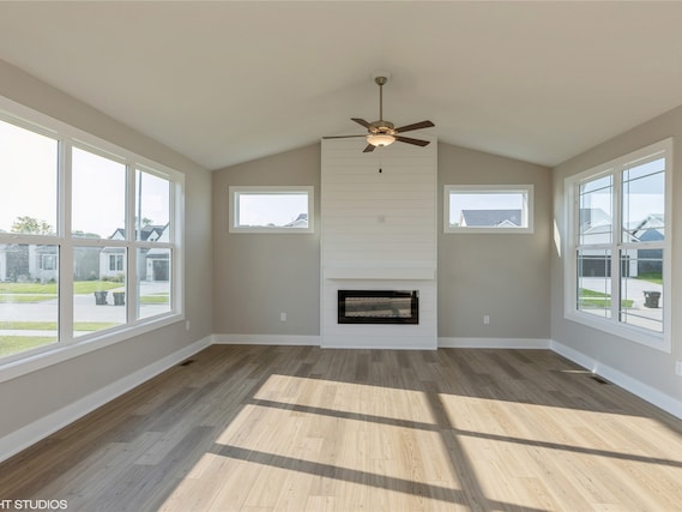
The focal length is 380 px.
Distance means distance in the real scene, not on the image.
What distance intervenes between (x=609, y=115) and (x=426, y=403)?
328 centimetres

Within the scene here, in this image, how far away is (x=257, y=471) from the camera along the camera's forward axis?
7.91 feet

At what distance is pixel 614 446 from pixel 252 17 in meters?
3.90

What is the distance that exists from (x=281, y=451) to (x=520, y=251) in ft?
15.1

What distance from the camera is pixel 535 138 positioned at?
4.66 meters

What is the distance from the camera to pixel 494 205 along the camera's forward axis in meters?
5.80

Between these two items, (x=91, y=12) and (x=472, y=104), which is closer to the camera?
(x=91, y=12)

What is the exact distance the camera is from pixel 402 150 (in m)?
5.68

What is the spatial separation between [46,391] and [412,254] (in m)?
4.39

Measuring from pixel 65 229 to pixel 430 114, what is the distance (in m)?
4.03

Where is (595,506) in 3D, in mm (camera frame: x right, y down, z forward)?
(1388, 1366, 2030)

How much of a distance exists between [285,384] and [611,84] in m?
4.08

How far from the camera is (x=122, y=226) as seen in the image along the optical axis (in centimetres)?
404

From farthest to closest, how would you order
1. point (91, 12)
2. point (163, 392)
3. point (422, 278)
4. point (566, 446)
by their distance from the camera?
1. point (422, 278)
2. point (163, 392)
3. point (566, 446)
4. point (91, 12)

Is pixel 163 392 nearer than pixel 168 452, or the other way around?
pixel 168 452

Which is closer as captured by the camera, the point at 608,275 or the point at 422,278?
the point at 608,275

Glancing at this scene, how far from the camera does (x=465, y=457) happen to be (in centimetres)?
255

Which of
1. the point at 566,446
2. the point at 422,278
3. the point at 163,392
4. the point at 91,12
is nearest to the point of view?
the point at 91,12

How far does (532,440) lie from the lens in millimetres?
2769

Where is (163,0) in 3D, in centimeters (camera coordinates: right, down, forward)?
(-103, -149, 226)

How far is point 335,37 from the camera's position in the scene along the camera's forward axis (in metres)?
2.96

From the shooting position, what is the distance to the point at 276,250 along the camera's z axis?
19.7 feet

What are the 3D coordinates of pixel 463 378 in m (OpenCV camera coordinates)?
(1.39, 1.38, 4.26)
